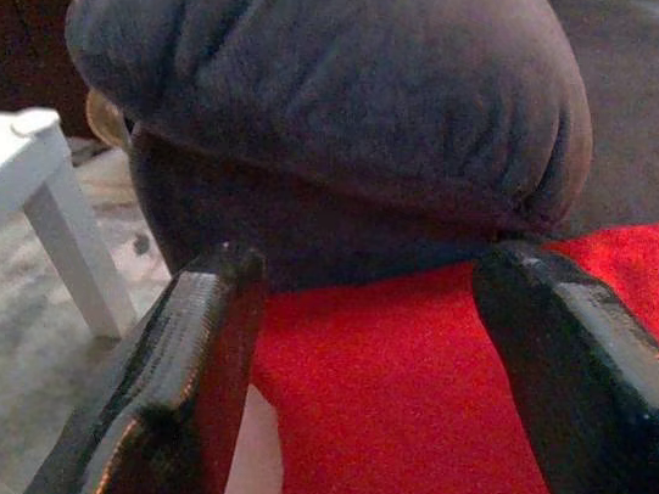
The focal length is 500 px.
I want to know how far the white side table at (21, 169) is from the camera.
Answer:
48.1 centimeters
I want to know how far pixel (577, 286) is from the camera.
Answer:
7.3 centimeters
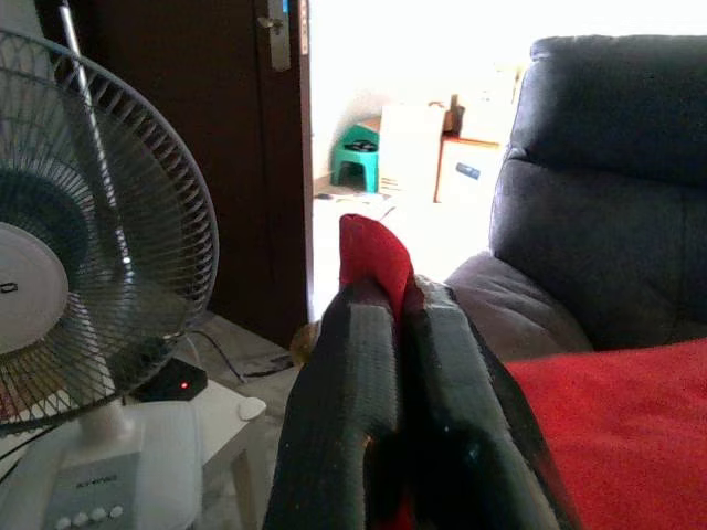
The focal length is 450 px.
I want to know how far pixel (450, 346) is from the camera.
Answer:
6.5 centimeters
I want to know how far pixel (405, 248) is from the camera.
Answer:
9.0 centimeters
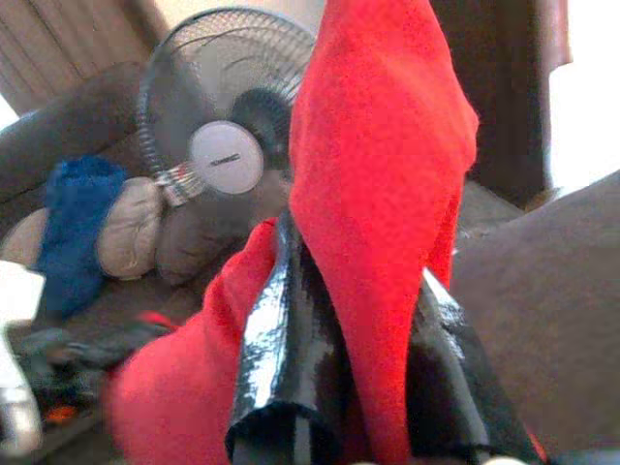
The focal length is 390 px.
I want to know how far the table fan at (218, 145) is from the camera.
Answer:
51.1 centimeters
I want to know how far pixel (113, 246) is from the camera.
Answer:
89.1 centimeters
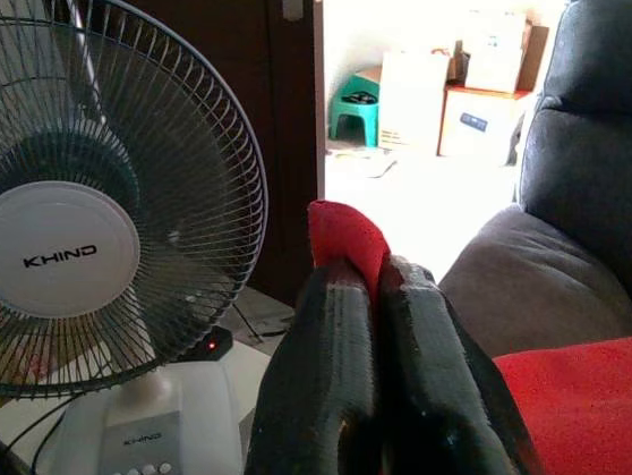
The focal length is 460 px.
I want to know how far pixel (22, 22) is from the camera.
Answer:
33.1 centimeters
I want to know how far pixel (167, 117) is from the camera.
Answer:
38.8 centimeters
